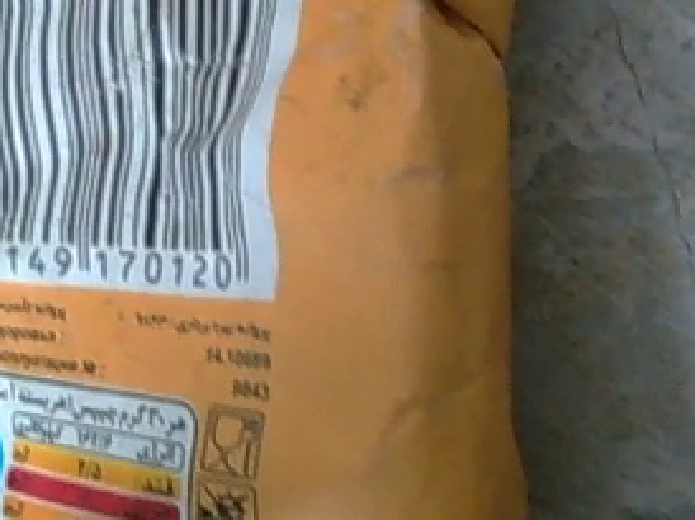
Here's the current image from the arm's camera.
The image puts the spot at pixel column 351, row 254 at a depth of 0.07 m.
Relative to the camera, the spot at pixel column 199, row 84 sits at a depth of 0.08 m.
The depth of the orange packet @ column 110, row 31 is 0.08 m.
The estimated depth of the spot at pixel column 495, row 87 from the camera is 0.07 m.
